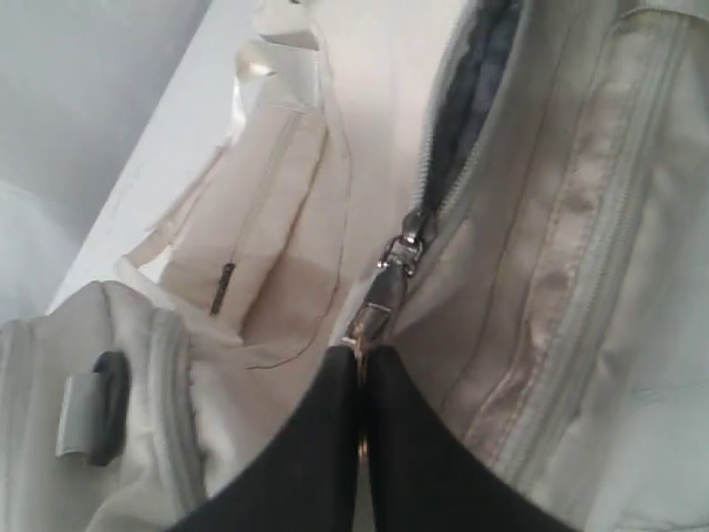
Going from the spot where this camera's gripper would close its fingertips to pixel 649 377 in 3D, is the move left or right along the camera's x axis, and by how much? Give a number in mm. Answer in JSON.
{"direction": "right", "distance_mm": 132}

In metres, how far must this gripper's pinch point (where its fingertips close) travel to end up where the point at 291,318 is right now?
0.256

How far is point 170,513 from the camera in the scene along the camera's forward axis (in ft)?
0.595

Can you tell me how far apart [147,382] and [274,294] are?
0.171 meters

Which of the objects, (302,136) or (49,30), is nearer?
(302,136)

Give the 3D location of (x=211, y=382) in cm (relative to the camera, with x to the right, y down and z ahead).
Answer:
(-5.7, 5.7, 21.9)

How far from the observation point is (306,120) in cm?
41.5

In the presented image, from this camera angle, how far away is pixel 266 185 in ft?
1.372

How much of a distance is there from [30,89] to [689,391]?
66.8 centimetres

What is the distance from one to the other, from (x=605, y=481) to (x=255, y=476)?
0.222 m

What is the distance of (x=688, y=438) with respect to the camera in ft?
0.760

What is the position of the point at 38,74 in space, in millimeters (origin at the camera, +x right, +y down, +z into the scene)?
(-351, -185, 614)

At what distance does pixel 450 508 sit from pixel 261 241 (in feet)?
1.166

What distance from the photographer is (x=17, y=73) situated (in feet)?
1.958

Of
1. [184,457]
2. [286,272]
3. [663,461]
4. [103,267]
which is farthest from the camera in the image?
[103,267]

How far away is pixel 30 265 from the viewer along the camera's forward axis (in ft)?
2.153

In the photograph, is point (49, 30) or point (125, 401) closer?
point (125, 401)

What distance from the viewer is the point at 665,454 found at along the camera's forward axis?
23.4 centimetres

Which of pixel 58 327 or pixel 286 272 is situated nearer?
pixel 58 327

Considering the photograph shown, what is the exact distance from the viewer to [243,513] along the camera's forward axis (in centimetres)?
6.2

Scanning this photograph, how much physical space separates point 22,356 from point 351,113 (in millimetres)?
230

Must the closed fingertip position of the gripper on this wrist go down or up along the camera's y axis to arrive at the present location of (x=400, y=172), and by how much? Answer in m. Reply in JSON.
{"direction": "up", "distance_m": 0.074}

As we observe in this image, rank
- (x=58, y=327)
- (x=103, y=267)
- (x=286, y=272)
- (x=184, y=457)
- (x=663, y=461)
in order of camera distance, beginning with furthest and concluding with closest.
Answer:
(x=103, y=267) → (x=286, y=272) → (x=58, y=327) → (x=663, y=461) → (x=184, y=457)

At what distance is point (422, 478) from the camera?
7.0 centimetres

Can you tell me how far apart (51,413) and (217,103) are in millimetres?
425

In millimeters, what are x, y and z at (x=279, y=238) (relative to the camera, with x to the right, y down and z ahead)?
(-55, -2, 405)

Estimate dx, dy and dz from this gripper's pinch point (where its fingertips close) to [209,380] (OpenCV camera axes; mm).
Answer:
(-59, 24, 100)
